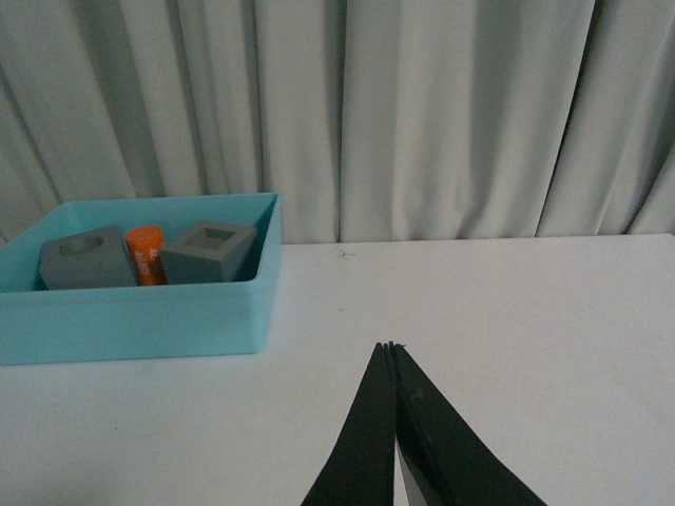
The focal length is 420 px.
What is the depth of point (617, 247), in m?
0.658
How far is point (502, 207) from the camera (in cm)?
66.0
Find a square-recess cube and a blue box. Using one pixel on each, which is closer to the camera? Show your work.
Square-recess cube: at (214, 252), depth ≈ 50.1 cm
Blue box: at (209, 318), depth ≈ 43.8 cm
Depths: 43.8 < 50.1
Closer to the camera: blue box
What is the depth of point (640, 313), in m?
0.520
